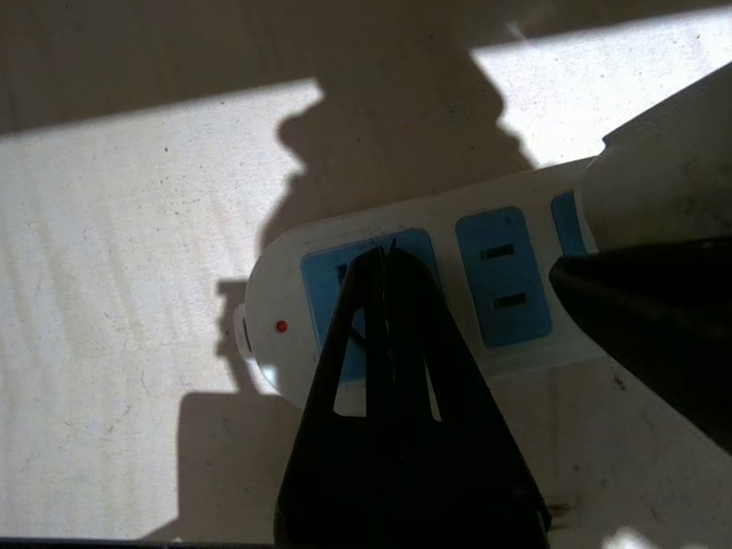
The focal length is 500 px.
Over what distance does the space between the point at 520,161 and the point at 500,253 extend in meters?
0.051

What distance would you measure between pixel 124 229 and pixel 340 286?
0.269 ft

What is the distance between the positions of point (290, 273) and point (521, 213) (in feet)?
0.201

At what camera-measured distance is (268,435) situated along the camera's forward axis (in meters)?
0.156

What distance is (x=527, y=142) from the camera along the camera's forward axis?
0.166 metres

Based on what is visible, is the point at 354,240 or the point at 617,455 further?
the point at 617,455

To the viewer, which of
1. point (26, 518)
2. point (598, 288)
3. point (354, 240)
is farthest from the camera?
point (26, 518)

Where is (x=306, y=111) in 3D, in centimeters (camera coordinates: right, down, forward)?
(-2.0, -5.4, 16.5)

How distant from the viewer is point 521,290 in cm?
12.8

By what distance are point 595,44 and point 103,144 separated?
168 mm

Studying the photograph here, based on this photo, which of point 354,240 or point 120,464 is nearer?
point 354,240

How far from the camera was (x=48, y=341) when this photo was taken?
0.514ft

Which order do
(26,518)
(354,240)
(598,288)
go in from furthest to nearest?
(26,518)
(354,240)
(598,288)

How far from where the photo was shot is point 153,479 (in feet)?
0.507

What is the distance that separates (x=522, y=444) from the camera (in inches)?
6.17

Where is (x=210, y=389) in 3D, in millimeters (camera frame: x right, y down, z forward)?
(-51, 37, 157)

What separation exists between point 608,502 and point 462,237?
9.9 centimetres

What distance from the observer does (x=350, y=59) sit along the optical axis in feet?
0.547

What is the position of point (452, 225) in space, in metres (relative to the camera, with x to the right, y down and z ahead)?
(0.022, -0.012, 0.128)

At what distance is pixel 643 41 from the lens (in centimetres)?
17.0

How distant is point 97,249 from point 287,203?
0.211ft

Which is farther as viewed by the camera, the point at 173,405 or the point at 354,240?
the point at 173,405

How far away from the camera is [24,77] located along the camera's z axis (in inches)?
6.47
